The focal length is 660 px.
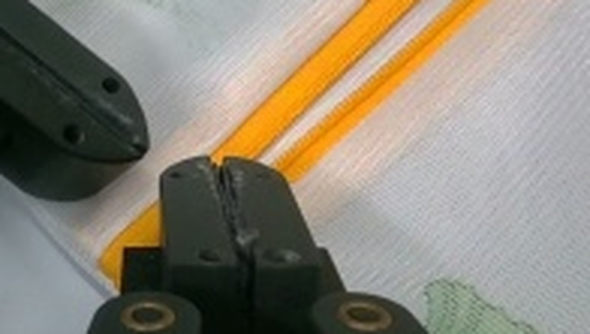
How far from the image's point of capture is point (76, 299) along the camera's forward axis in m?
0.113

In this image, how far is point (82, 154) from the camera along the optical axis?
95 mm

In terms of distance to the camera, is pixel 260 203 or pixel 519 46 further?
pixel 519 46

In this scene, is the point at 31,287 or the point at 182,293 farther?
the point at 31,287

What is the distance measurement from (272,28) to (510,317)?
0.067 m

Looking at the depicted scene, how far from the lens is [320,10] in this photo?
0.130m

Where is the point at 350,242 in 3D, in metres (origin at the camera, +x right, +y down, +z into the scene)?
(0.009, 0.012, 0.111)

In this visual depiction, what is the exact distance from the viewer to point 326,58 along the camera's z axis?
0.411ft

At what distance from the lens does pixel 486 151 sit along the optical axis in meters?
0.115

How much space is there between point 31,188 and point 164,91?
0.034m

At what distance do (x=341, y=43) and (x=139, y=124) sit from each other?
4.4 cm

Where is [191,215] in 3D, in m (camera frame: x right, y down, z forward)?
(-0.013, 0.006, 0.081)

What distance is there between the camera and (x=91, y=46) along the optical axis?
0.438ft

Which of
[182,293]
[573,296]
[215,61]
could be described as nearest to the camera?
[182,293]

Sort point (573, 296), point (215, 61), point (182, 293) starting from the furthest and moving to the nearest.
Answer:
point (215, 61) → point (573, 296) → point (182, 293)

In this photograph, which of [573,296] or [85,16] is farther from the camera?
[85,16]

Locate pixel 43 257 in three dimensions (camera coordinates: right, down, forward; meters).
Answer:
(-0.047, 0.017, 0.116)

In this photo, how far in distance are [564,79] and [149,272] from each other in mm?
79

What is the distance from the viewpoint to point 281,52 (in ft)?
0.416

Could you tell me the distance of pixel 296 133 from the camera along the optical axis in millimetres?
121

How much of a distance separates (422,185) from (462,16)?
34mm

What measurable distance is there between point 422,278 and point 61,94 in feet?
0.207

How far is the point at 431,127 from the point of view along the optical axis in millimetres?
118
